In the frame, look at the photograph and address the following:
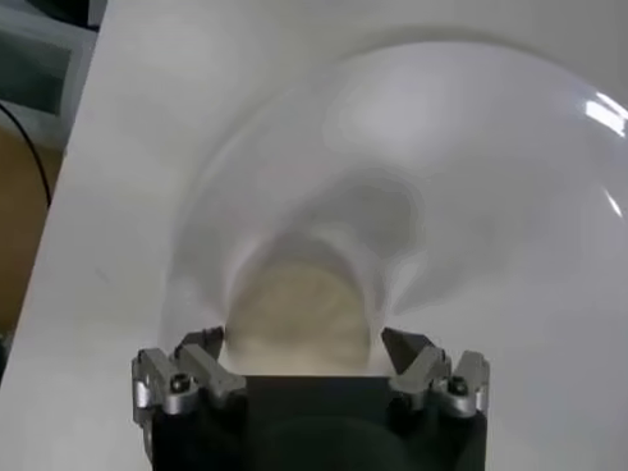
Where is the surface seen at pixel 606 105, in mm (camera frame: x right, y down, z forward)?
(161, -72, 245)

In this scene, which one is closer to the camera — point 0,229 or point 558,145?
point 558,145

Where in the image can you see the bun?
(299, 309)

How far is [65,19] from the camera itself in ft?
2.359

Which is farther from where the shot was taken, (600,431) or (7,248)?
(7,248)

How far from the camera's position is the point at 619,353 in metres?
0.260

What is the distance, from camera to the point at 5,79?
737mm

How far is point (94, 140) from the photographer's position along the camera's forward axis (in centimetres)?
25.2

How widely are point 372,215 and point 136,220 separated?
0.143 m

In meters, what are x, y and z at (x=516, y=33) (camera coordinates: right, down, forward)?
(0.124, -0.124, 0.270)

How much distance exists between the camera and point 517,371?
0.847 feet

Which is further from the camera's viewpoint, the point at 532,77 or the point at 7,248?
the point at 7,248

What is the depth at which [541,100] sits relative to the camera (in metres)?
0.248

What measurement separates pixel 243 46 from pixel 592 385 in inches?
11.50

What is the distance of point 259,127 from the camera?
0.769 feet

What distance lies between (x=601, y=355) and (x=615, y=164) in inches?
4.38

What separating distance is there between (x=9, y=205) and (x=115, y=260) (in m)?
0.943

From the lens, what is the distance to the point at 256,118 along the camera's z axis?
0.234 meters
